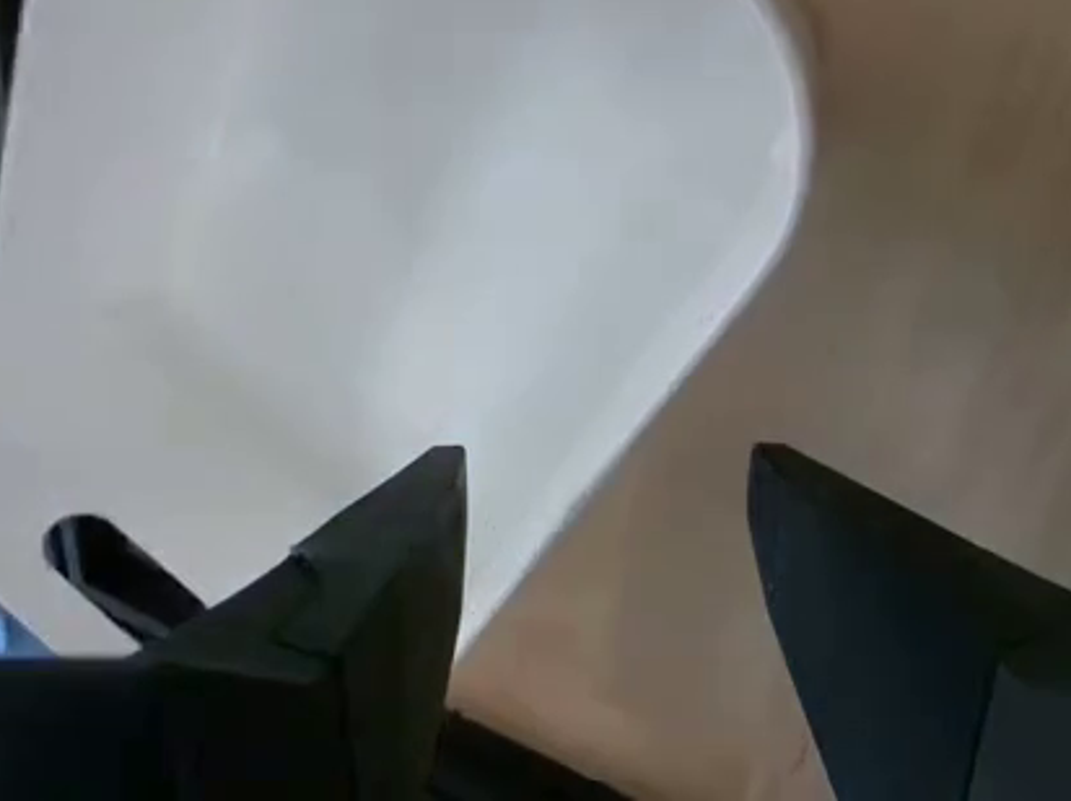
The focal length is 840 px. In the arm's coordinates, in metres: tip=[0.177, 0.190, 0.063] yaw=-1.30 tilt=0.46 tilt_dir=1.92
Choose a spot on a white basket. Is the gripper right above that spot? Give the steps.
White basket: pixel (359, 208)
Going straight down, the gripper lands at: (761, 305)
Gap right in the picture ≈ -0.099 m
Gap up in the picture ≈ 0.012 m
Picture right, in the arm's axes = (cos(yaw), sin(yaw)) = (cos(-1.30), sin(-1.30)) = (0.267, -0.964)
Picture up, in the arm's axes = (-sin(yaw), cos(yaw)) = (0.964, 0.267)
Move = gap right × picture right + gap up × picture up = -0.099 × (0.267, -0.964) + 0.012 × (0.964, 0.267) = (-0.015, 0.099) m
Goal = tip + move = (0.177, 0.190) + (-0.015, 0.099) = (0.162, 0.289) m
Length of the move = √((-0.015)² + 0.099²) = 0.100 m
Lined up (within 0.02 m)? 0.100 ≥ 0.02, so no
